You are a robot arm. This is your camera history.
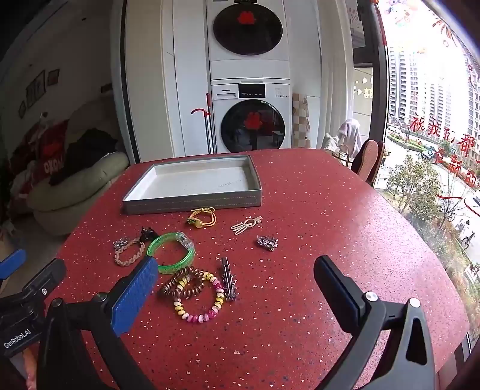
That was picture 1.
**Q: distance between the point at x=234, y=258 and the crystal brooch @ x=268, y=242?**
56 mm

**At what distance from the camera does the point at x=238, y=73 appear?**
1080 mm

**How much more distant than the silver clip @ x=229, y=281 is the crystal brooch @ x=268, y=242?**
56 mm

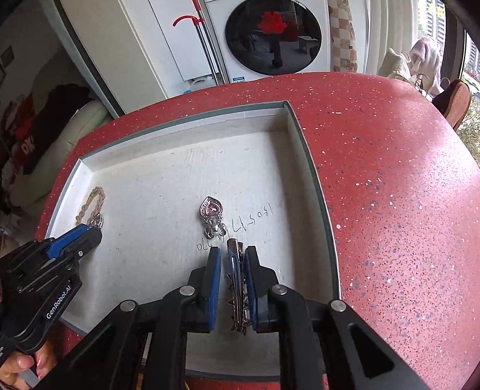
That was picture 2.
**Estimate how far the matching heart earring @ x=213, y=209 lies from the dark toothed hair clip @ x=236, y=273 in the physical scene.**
54 mm

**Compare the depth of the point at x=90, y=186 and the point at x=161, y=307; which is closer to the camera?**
the point at x=161, y=307

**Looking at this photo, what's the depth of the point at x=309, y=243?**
125 mm

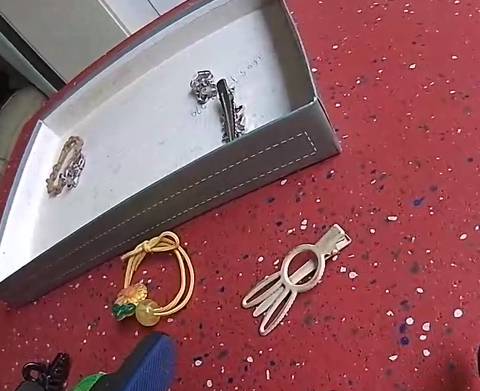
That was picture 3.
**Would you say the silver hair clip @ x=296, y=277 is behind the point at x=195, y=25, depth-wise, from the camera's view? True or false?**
false

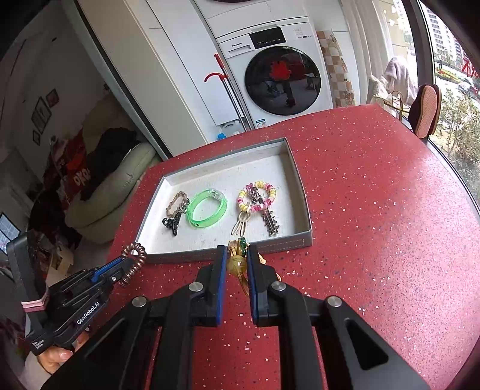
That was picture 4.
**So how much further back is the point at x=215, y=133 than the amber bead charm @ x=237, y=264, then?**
1132 mm

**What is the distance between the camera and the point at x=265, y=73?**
921 mm

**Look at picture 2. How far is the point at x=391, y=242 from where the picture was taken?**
115 mm

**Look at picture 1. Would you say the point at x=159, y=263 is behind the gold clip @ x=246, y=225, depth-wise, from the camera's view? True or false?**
false

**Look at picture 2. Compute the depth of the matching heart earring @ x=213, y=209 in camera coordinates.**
148 mm

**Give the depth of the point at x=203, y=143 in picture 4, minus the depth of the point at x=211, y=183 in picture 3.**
871 mm

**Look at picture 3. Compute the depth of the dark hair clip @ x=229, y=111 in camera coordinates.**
227 mm

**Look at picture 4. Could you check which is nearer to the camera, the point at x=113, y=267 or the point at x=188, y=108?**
the point at x=113, y=267

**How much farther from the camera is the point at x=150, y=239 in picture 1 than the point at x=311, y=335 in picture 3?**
146 mm

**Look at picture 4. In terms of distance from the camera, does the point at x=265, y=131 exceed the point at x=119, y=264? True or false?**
true

